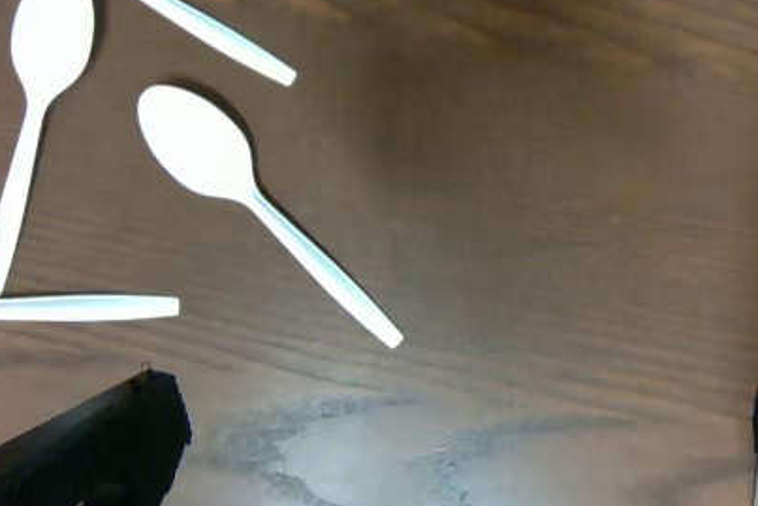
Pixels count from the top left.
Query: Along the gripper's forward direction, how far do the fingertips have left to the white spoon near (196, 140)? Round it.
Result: Still 8 in.
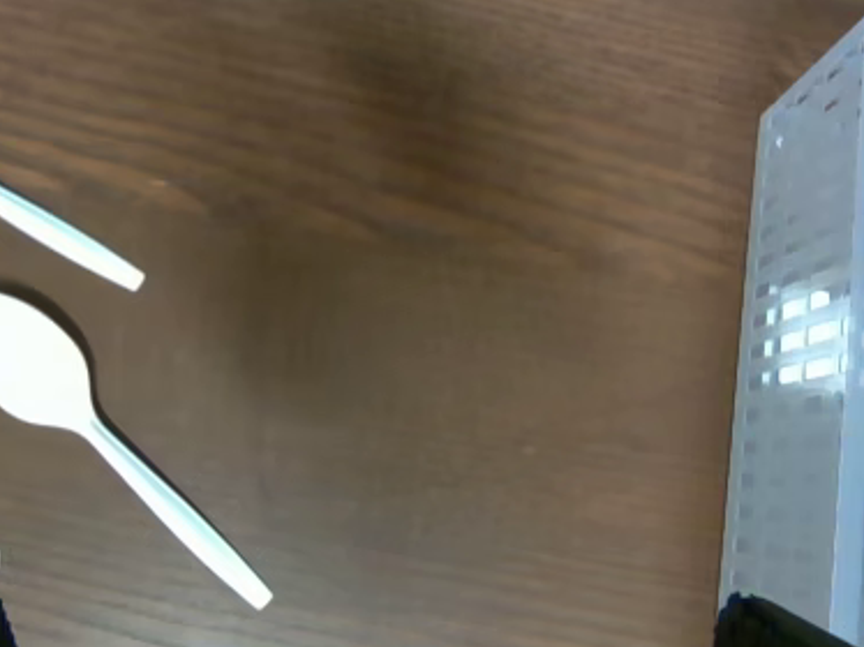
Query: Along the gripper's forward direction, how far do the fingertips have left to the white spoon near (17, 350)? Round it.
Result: Still 8 in.
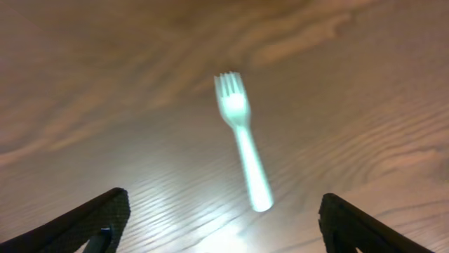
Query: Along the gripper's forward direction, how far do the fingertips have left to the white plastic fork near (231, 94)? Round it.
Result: Still 6 in.
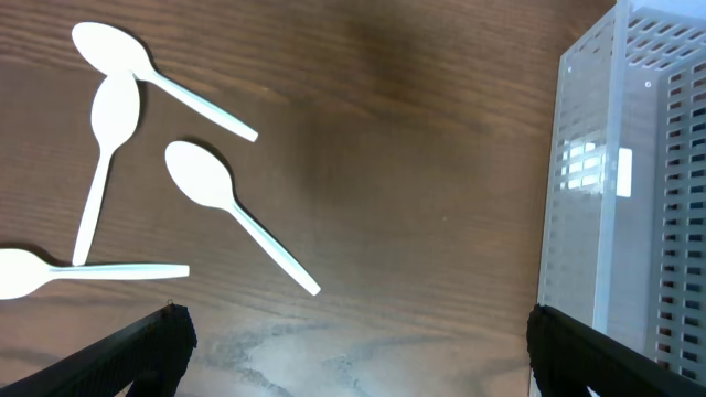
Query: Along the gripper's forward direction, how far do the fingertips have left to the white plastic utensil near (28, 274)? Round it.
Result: Still 6 in.
